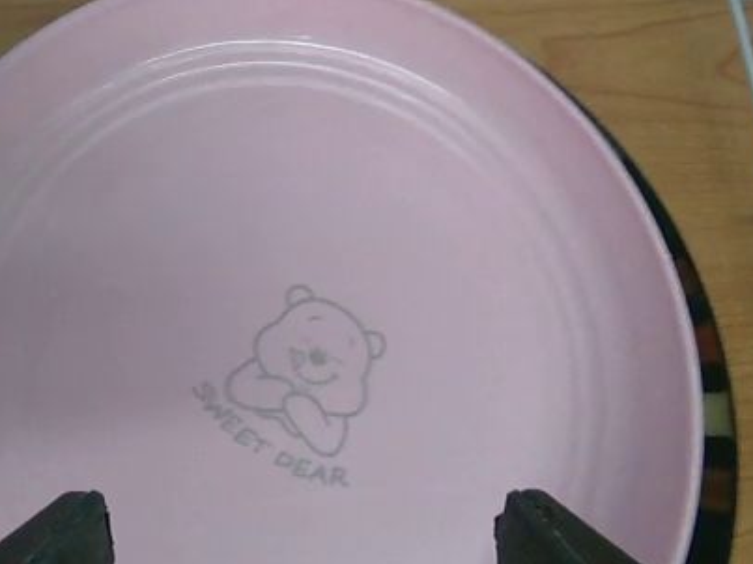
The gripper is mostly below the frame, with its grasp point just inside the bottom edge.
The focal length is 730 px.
Work out how far the gripper fingertips are from the pink plate at (262, 258). Answer in cm. Reply in plain English. -> Looks like 10.4 cm.
